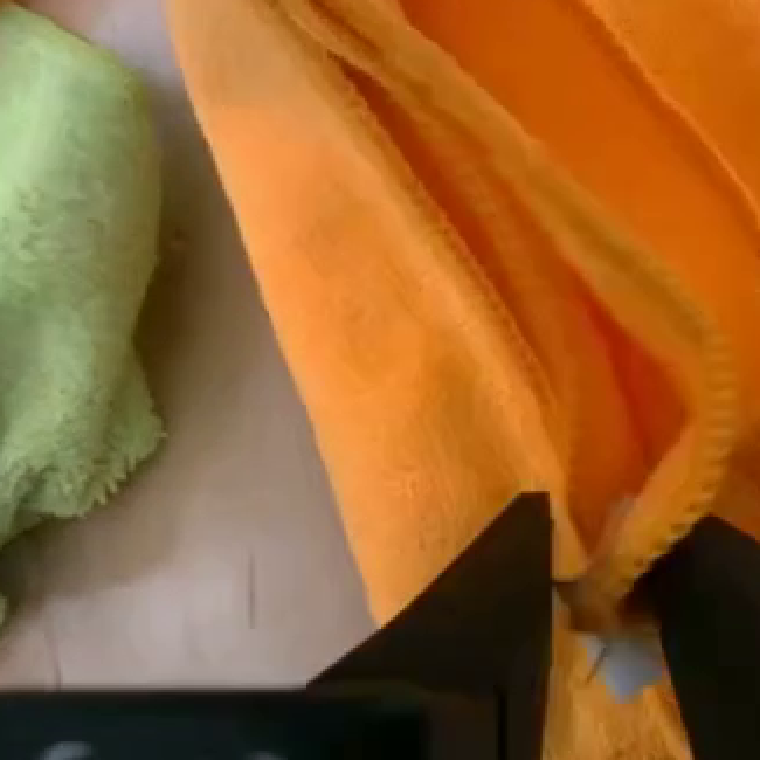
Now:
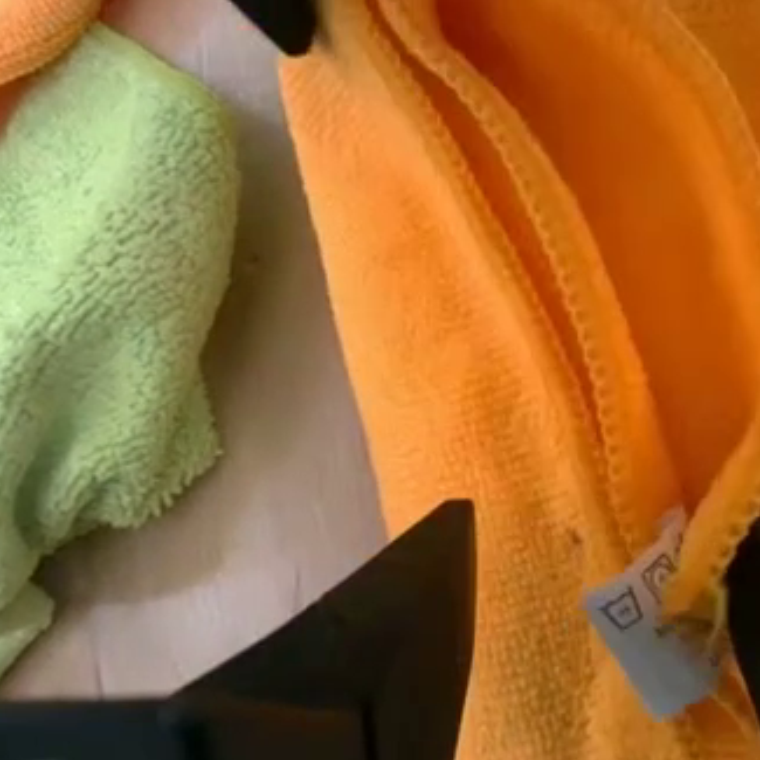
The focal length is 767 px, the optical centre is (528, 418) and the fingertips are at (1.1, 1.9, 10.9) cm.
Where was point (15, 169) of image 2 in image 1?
out of view
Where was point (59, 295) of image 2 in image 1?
out of view
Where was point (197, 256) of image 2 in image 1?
[119, 233]
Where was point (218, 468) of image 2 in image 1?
[162, 452]
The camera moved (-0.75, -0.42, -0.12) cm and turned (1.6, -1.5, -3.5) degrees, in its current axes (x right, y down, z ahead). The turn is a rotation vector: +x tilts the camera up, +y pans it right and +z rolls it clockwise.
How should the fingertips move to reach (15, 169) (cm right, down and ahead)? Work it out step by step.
Same point in image 1: out of view, so can't triangulate
Depth ≈ 19.8 cm
Right of the camera ≈ -13.4 cm
Down from the camera ≈ -6.5 cm
From the fingertips = (right, down, depth) - fingertips = (-13.4, -6.5, 19.8) - (1.1, 1.9, 10.9) = (-14.5, -8.4, 8.9) cm
Between the fingers? no
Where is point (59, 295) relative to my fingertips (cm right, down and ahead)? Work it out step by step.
Same point in image 1: out of view, so can't triangulate
Depth ≈ 14.8 cm
Right of the camera ≈ -9.2 cm
Down from the camera ≈ -2.4 cm
From the fingertips = (right, down, depth) - fingertips = (-9.2, -2.4, 14.8) - (1.1, 1.9, 10.9) = (-10.3, -4.3, 3.9) cm
Between the fingers? no
